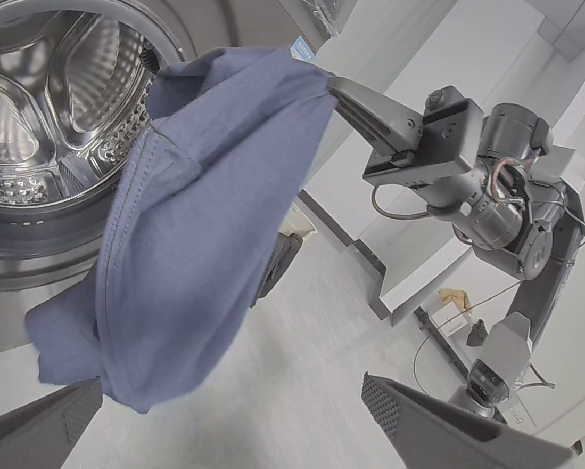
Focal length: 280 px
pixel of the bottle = Not in frame.
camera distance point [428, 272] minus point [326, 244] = -46.1 cm.
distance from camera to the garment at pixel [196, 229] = 13.7 cm.
